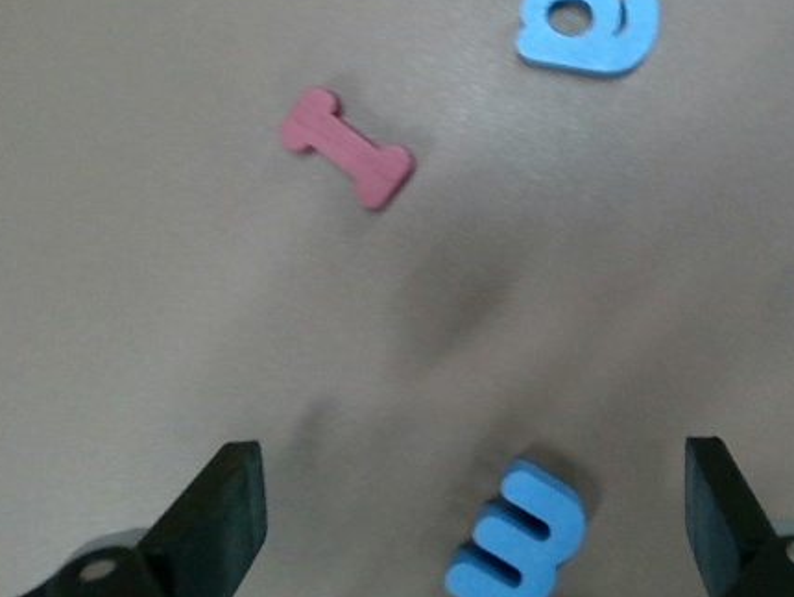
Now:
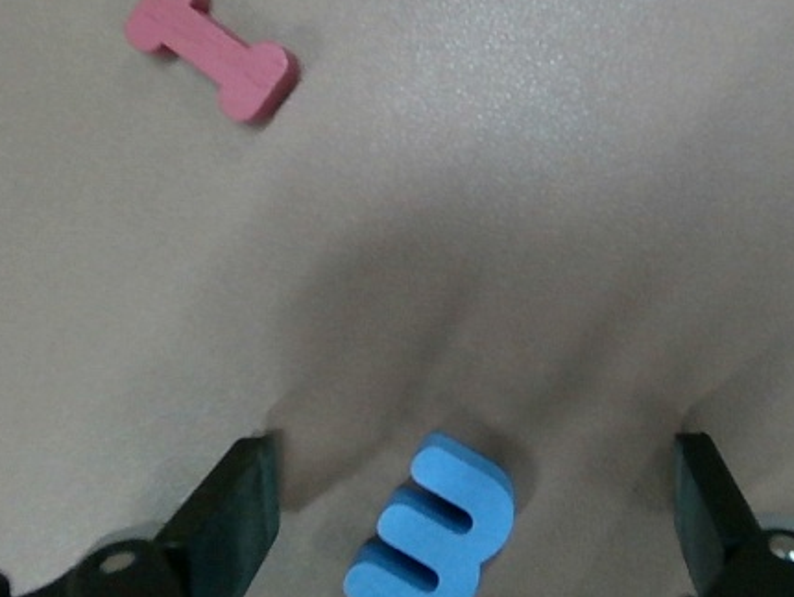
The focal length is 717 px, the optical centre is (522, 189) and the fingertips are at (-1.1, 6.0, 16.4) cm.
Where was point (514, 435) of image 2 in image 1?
[583, 461]
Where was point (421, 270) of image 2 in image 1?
[508, 326]
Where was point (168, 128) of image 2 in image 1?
[307, 209]
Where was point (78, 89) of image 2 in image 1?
[234, 177]
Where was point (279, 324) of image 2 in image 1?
[392, 368]
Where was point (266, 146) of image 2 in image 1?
[386, 226]
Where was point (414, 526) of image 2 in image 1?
[503, 534]
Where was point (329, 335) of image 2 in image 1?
[433, 377]
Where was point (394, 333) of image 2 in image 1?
[486, 377]
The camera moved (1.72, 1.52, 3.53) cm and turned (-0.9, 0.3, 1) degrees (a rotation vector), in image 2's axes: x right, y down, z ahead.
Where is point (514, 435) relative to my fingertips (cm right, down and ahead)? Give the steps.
Same point in image 1: (583, 461)
Lens distortion: small
Corrected for the turn = (583, 461) rotated by (0.9, -0.3, -1) degrees = (583, 447)
Disparity in x = 583 - 514 = 69 px
Pixels from centre = 583 - 522 = 61 px
Depth = (focal length * move right - pixels from centre * move ahead) / disparity = (717 * 1.72 - 61 * 3.53) / 69 = (1233.24 - 215.33) / 69 = 1017.91 / 69 = 14.8 cm
Right of the camera = (x - centre x) * depth / focal length = (514 - 522) * 14.8 / 717 = -0.2 cm
Down from the camera = (y - centre y) * depth / focal length = (435 - 189) * 14.8 / 717 = 5.1 cm
Offset = (right, down, depth) - fingertips = (-0.2, 5.1, 14.8) - (-1.1, 6.0, 16.4) = (0.9, -0.9, -1.6) cm
Between the fingers? maybe
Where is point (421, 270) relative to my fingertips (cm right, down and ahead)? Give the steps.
Same point in image 1: (508, 326)
Lens distortion: small
Corrected for the turn = (508, 326) rotated by (0.9, -0.3, -1) degrees = (507, 315)
Disparity in x = 507 - 421 = 86 px
Pixels from centre = 507 - 522 = -15 px
Depth = (focal length * move right - pixels from centre * move ahead) / disparity = (717 * 1.72 - (-15) * 3.53) / 86 = (1233.24 - (-52.95)) / 86 = 1286.19 / 86 = 15.0 cm
Right of the camera = (x - centre x) * depth / focal length = (421 - 522) * 15.0 / 717 = -2.1 cm
Down from the camera = (y - centre y) * depth / focal length = (270 - 189) * 15.0 / 717 = 1.7 cm
Offset = (right, down, depth) - fingertips = (-2.1, 1.7, 15.0) - (-1.1, 6.0, 16.4) = (-1.0, -4.3, -1.4) cm
Between the fingers? no
